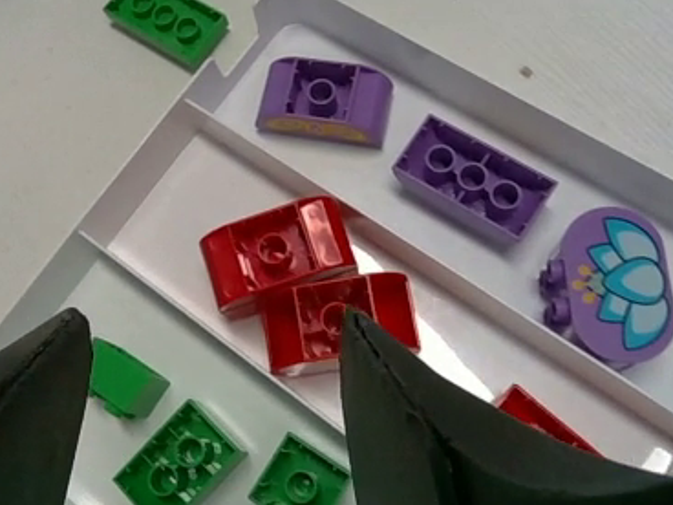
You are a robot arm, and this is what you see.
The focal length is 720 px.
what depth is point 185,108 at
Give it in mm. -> 343 millimetres
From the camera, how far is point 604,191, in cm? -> 33.8 centimetres
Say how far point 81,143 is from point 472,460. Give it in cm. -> 33.9 centimetres
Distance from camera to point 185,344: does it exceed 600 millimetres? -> no
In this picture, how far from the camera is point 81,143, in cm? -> 37.0 centimetres
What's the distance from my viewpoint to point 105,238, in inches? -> 13.5 inches
